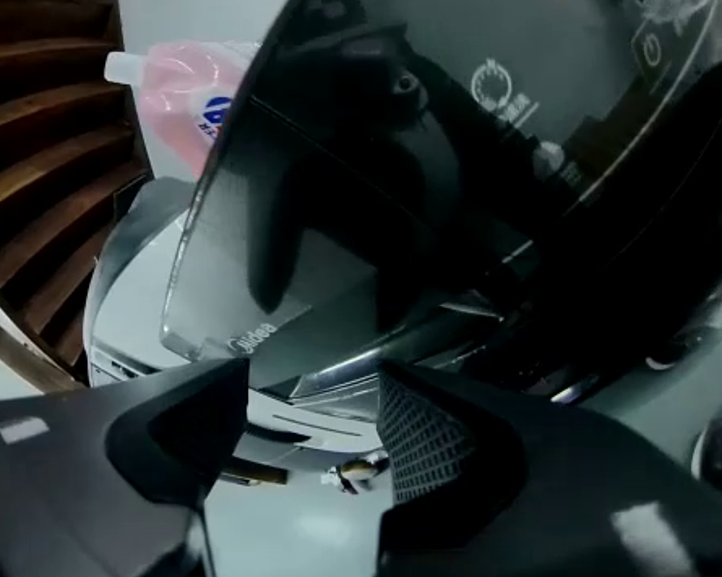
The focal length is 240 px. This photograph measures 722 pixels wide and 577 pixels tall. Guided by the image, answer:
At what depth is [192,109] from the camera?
4.10 inches

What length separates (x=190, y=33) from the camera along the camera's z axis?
2.147ft

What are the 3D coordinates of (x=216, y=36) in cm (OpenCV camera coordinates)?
(-70.4, -131.3, 71.7)

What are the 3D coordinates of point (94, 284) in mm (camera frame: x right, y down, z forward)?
(-504, 17, 307)

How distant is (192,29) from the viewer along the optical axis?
2.116 ft

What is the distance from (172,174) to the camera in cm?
118.3

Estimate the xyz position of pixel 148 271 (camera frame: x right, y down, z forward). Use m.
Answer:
(-0.351, -0.015, 0.316)

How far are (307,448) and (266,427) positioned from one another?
155mm

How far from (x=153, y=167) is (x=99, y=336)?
1.461m

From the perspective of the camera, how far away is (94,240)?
860 millimetres

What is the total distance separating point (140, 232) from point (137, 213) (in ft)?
0.267

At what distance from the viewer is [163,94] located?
8.8 cm

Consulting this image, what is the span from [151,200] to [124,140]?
123.4cm

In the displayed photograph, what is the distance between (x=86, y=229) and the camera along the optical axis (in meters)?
0.779

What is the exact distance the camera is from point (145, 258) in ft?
1.018

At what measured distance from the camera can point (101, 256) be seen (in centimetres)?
30.7
